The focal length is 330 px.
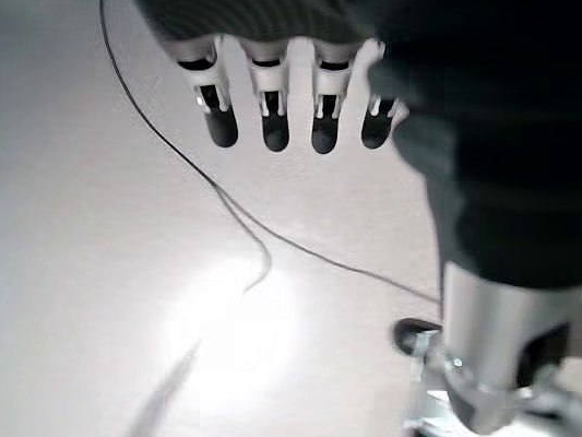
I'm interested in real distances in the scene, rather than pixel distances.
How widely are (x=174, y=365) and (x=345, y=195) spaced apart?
455 mm

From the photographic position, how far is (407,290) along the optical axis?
0.572m

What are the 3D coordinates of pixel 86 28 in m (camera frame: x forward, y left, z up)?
(0.939, 0.514, 0.471)

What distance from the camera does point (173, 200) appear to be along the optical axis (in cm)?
72.0

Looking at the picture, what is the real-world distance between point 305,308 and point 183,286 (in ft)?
0.797

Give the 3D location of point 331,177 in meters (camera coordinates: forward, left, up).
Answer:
(0.676, -0.080, 0.081)

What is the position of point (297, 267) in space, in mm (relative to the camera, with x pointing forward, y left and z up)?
(623, -12, -91)

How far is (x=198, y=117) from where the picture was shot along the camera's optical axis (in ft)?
2.565

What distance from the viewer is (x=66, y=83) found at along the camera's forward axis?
2.903 ft

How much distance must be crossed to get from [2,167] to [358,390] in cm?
92.9

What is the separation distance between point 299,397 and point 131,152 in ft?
2.047

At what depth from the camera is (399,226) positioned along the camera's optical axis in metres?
0.614

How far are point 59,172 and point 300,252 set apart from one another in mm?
586

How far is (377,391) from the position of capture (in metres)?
0.520

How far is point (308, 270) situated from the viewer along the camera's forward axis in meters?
0.617

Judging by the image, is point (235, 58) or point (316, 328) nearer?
point (316, 328)

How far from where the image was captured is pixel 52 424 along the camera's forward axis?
1.985 ft

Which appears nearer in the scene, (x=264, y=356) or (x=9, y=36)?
(x=264, y=356)

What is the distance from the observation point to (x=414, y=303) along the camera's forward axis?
56.1 cm

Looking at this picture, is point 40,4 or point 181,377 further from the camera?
point 40,4

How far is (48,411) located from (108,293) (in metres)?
0.242
